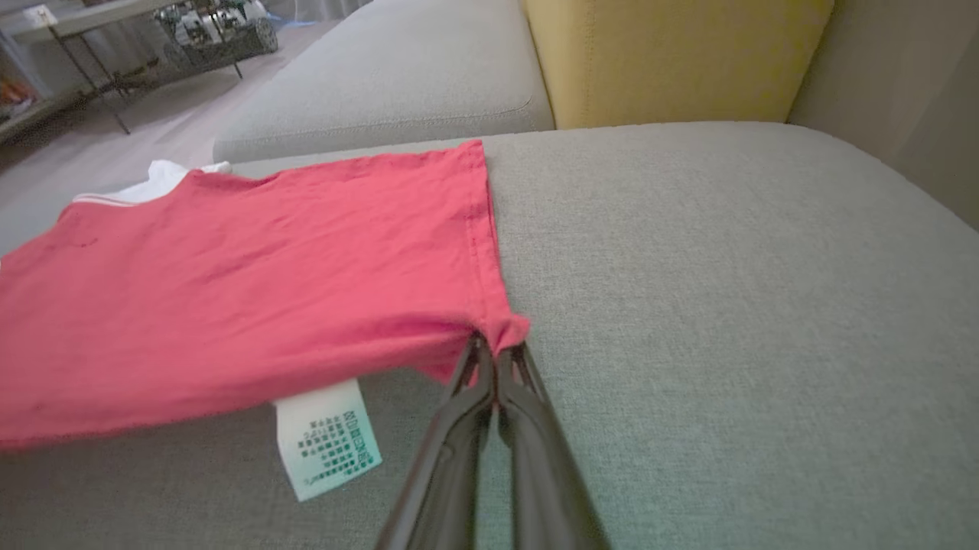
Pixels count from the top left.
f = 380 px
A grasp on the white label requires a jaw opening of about 41 millimeters.
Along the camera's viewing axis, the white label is 168 millimeters out.
